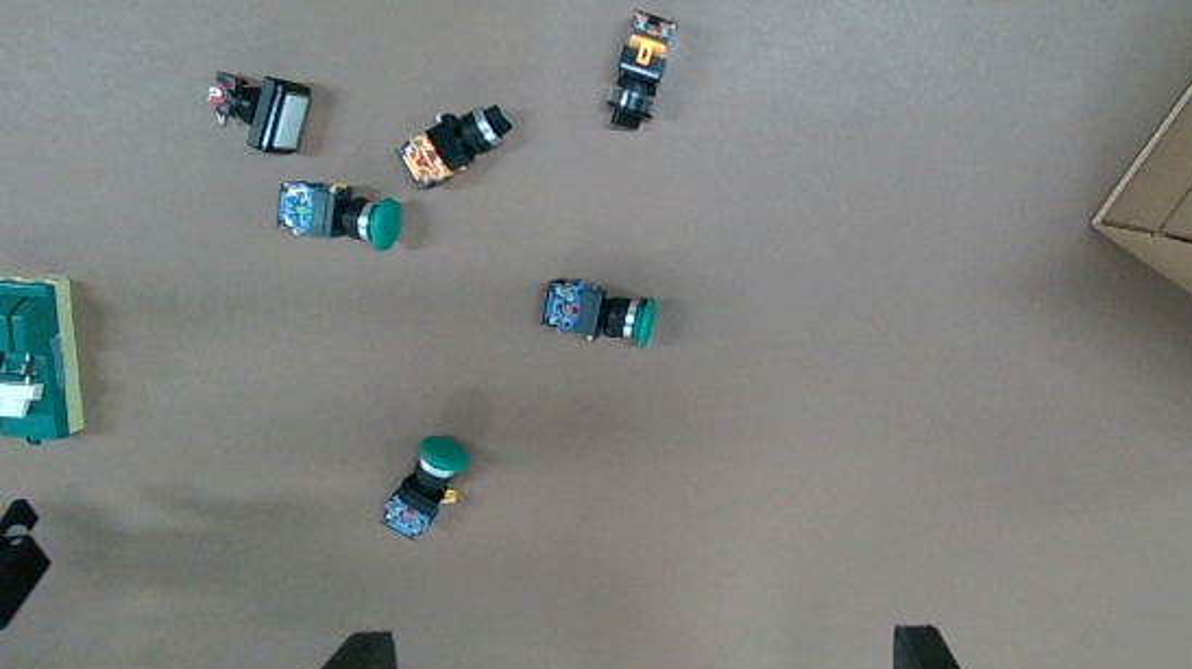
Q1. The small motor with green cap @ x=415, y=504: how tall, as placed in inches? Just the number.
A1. 1.3

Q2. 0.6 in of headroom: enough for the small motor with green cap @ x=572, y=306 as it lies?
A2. Nope

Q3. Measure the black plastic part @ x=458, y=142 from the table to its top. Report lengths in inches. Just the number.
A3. 1.1

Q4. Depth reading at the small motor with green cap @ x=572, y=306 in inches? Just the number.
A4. 23.9

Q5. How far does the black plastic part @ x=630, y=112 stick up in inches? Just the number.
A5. 1.2

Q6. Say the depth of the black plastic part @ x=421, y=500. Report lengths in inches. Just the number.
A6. 25.4

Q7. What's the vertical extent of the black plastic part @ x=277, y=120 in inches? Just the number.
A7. 1.3

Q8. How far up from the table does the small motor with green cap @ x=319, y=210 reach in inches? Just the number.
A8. 1.3

